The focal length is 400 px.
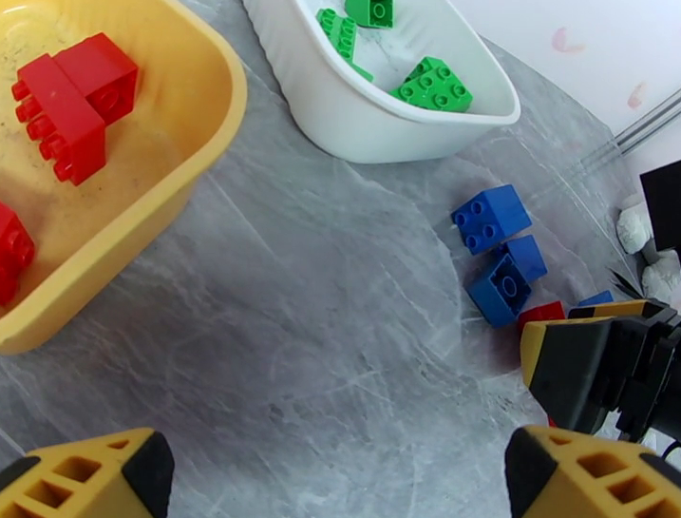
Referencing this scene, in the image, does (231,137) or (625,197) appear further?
(625,197)

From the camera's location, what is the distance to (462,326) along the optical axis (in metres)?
0.226

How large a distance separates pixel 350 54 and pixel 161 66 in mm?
131

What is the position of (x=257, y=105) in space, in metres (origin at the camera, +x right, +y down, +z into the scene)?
(-0.048, -0.090, 0.219)

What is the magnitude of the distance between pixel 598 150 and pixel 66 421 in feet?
2.185

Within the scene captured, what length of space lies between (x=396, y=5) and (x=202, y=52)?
0.795ft

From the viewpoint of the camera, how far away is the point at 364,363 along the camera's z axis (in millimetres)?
188

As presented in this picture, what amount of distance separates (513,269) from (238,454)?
0.191 m

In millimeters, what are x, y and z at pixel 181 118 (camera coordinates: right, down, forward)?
(-75, -66, 169)

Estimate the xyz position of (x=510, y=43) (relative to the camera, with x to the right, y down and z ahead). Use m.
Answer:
(0.231, -0.292, 0.444)

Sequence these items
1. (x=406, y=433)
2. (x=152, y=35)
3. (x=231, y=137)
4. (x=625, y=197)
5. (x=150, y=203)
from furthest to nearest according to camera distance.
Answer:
(x=625, y=197)
(x=406, y=433)
(x=152, y=35)
(x=231, y=137)
(x=150, y=203)

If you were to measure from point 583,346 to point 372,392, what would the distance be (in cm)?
10.5

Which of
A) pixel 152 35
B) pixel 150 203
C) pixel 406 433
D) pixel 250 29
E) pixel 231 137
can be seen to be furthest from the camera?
pixel 250 29

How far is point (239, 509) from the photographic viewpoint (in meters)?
0.136

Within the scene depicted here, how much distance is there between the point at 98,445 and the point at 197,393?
0.076m

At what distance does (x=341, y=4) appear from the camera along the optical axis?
11.86 inches

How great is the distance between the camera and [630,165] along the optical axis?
0.603 m

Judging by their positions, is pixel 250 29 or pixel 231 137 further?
pixel 250 29

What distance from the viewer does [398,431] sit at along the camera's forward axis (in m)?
0.182

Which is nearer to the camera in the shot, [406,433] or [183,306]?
[183,306]

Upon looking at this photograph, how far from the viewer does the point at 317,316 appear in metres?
0.186

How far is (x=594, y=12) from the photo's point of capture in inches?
14.56

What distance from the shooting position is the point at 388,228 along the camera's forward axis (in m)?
0.227
